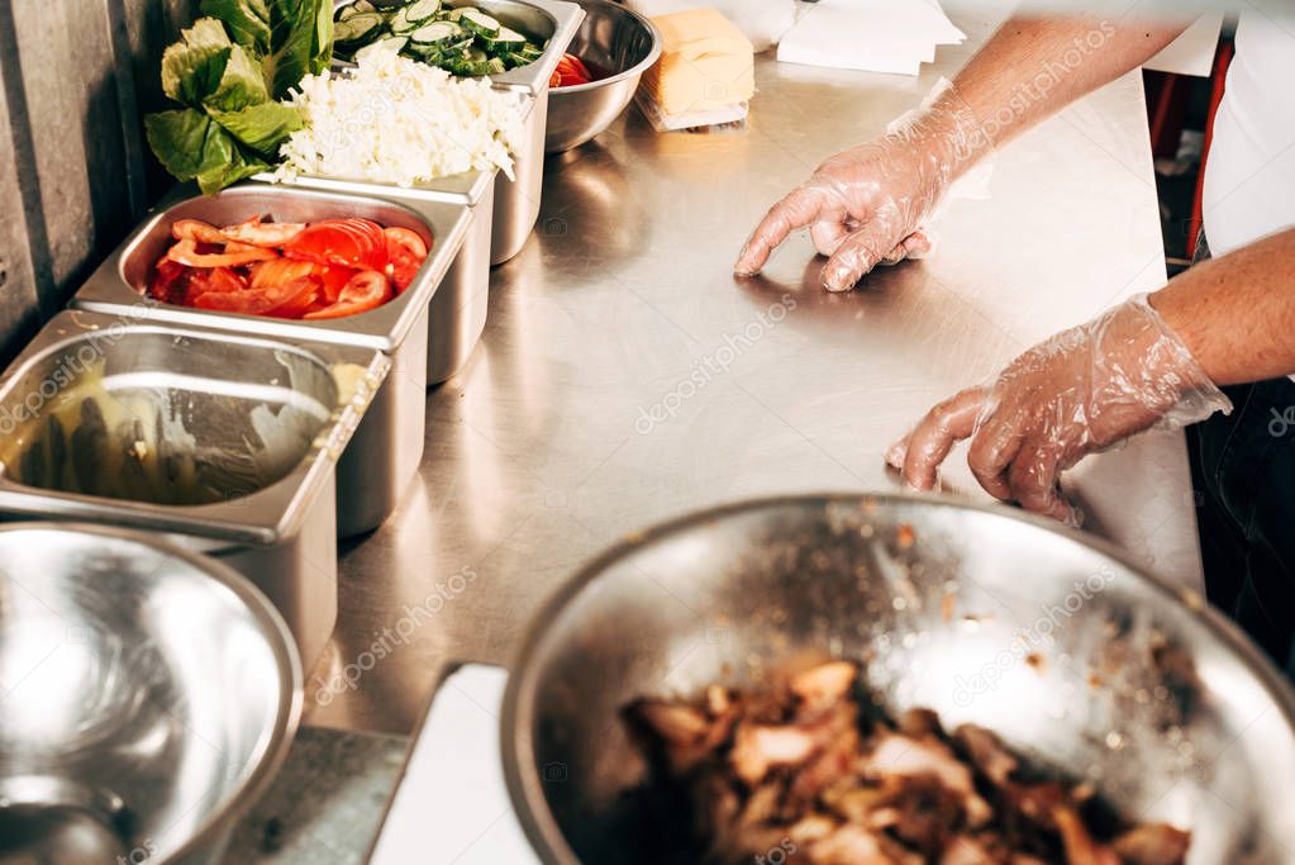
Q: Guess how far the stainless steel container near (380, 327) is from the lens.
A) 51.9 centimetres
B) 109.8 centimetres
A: B
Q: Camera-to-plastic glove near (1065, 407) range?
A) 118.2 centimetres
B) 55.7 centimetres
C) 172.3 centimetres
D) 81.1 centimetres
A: A
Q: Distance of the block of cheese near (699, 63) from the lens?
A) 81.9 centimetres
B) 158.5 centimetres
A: B
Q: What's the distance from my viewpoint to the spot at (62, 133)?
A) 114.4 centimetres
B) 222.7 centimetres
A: A
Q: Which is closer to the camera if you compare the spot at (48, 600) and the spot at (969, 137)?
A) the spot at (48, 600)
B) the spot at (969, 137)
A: A
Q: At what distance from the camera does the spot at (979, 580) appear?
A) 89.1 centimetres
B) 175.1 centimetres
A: A
